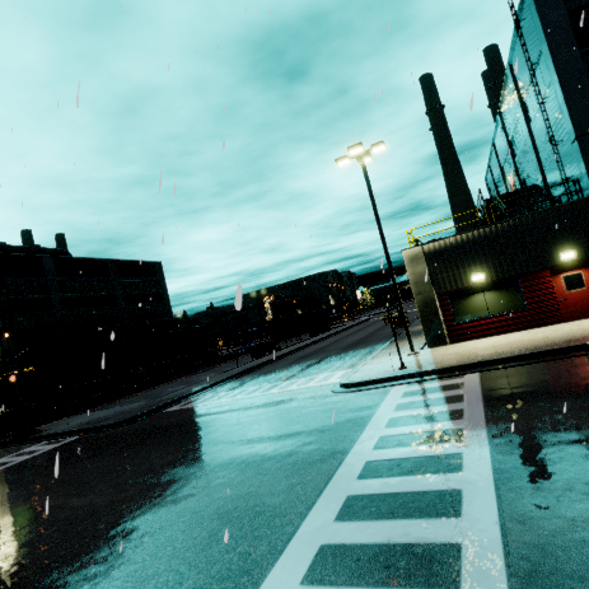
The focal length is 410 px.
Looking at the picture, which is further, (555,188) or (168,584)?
(555,188)

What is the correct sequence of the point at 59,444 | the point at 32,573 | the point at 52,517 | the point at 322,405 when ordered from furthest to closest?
the point at 59,444 > the point at 322,405 > the point at 52,517 > the point at 32,573

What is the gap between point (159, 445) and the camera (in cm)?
1428

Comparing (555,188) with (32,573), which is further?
(555,188)

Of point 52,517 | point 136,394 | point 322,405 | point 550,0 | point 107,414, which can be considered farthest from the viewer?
point 136,394

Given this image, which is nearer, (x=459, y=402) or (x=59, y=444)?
(x=459, y=402)

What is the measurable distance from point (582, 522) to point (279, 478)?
17.6 ft

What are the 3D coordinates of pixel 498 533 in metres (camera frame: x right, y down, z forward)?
(2.51, 2.95, 5.07)

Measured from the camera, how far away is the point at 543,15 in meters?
17.2

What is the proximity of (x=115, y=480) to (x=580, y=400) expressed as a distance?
38.8 feet

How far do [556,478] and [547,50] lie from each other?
18.8m

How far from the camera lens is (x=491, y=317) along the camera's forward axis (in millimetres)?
18649

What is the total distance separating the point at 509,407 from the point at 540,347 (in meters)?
5.47

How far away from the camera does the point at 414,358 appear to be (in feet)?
58.9

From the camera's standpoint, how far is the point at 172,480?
1019cm

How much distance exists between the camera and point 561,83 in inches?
673

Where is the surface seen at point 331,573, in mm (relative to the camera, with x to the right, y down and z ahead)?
(457, 3452, 5089)

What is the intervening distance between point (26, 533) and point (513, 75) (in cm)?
3101

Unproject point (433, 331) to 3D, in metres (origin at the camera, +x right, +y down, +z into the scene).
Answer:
(6.60, 1.77, 19.45)

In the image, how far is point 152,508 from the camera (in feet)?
28.4

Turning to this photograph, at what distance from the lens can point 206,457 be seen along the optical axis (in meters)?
11.5

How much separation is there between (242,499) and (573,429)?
6.31 metres

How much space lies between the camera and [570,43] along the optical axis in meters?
16.9
